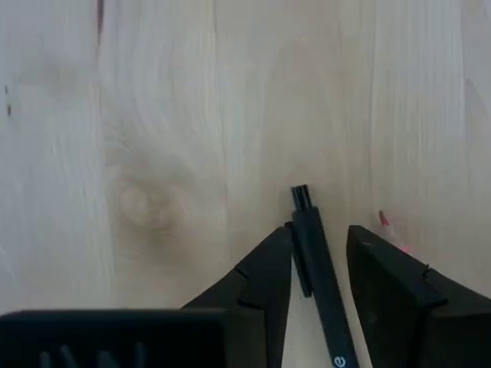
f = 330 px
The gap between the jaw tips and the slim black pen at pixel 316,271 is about 2 centimetres.
